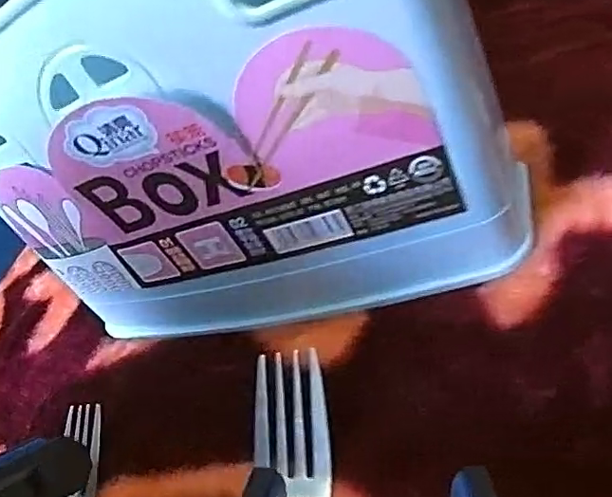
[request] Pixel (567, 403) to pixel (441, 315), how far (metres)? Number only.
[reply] 0.052
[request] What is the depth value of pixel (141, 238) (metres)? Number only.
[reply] 0.194
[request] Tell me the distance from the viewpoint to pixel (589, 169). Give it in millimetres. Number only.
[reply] 191
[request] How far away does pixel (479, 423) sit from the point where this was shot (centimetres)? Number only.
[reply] 13.8
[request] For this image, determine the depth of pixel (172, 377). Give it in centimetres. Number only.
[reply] 20.8
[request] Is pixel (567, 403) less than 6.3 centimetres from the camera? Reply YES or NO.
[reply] NO.
